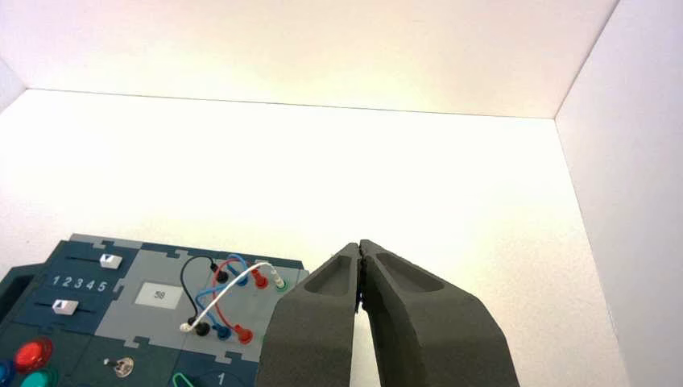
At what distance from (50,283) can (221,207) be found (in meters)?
0.215

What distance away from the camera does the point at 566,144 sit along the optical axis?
1.739ft

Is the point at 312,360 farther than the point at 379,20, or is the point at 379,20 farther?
the point at 379,20

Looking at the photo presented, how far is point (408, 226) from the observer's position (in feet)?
1.546

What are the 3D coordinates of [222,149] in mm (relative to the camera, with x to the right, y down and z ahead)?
(-201, -72, 590)

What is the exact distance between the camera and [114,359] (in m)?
0.335

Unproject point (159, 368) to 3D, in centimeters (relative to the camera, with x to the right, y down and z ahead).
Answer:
(-17.5, 17.1, 32.9)

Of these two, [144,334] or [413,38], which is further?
[413,38]

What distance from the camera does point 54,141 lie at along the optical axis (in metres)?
0.636

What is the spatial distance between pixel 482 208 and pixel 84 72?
780 mm

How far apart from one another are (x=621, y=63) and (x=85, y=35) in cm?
83.2

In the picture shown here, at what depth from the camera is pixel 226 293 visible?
37.1 centimetres

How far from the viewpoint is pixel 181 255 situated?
15.86 inches

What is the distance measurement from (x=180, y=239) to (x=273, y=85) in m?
0.316

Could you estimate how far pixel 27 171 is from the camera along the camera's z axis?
593 mm

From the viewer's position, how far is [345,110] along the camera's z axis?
63.0 cm

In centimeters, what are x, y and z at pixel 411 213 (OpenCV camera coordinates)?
(10.2, 3.1, 48.5)

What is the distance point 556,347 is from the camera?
1.198ft

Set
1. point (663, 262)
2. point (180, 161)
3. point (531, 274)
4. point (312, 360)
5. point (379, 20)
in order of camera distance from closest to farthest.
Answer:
point (312, 360), point (663, 262), point (531, 274), point (379, 20), point (180, 161)

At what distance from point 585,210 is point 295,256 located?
39.5 centimetres

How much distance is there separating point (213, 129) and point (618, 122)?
0.609m

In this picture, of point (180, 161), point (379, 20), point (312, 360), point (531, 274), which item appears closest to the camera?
point (312, 360)

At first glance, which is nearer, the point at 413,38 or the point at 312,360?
the point at 312,360
